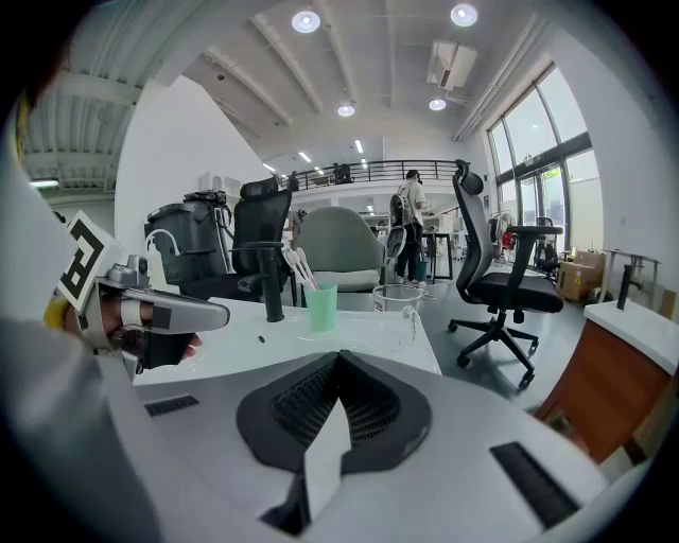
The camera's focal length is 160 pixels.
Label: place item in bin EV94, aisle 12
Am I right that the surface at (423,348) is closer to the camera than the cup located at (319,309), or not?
Yes
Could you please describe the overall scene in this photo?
A gripper is held over a white table in a bright, open indoor space with a high ceiling and tall windows. Several chairs stand around, and someone is standing in the background. Another gripper device with a black-and-white marker is visible on the left.
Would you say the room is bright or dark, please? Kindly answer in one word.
Bright
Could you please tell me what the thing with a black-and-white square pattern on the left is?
It is a marker tag attached to a grey hand-held gripper device.
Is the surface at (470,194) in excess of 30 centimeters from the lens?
Yes
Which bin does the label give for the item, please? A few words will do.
Bin EV94
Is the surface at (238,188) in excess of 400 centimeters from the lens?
No
